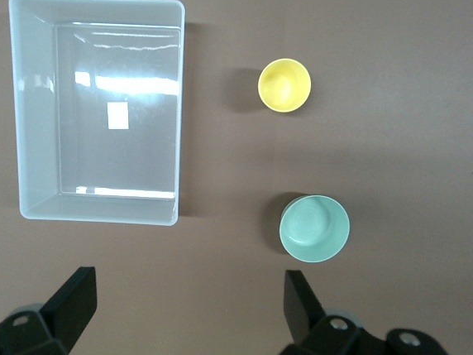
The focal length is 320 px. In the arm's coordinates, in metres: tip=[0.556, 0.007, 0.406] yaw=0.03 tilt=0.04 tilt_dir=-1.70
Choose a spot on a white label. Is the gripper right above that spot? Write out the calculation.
White label: at (117, 109)
Going straight down, the gripper lands at: (206, 172)
Gap right in the image ≈ -0.151 m
Gap up in the image ≈ 0.115 m
Image right, in the arm's axes = (cos(yaw), sin(yaw)) = (cos(0.03), sin(0.03)) = (1.000, 0.030)
Image up, in the arm's axes = (-sin(yaw), cos(yaw)) = (-0.030, 1.000)
Move = gap right × image right + gap up × image up = -0.151 × (1.000, 0.030) + 0.115 × (-0.030, 1.000) = (-0.154, 0.110) m
Target = tip + move = (0.556, 0.007) + (-0.154, 0.110) = (0.402, 0.117) m
Distance to move = √((-0.154)² + 0.110²) = 0.189 m
Lined up (within 0.02 m)? 0.189 ≥ 0.02, so no
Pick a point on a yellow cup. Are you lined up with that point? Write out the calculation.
Yellow cup: at (284, 82)
Going straight down, the gripper lands at: (206, 172)
Gap right in the image ≈ 0.137 m
Gap up in the image ≈ 0.152 m
Image right, in the arm's axes = (cos(yaw), sin(yaw)) = (cos(0.03), sin(0.03)) = (1.000, 0.030)
Image up, in the arm's axes = (-sin(yaw), cos(yaw)) = (-0.030, 1.000)
Move = gap right × image right + gap up × image up = 0.137 × (1.000, 0.030) + 0.152 × (-0.030, 1.000) = (0.132, 0.156) m
Target = tip + move = (0.556, 0.007) + (0.132, 0.156) = (0.688, 0.163) m
Distance to move = √(0.132² + 0.156²) = 0.204 m
Lined up (within 0.02 m)? 0.204 ≥ 0.02, so no
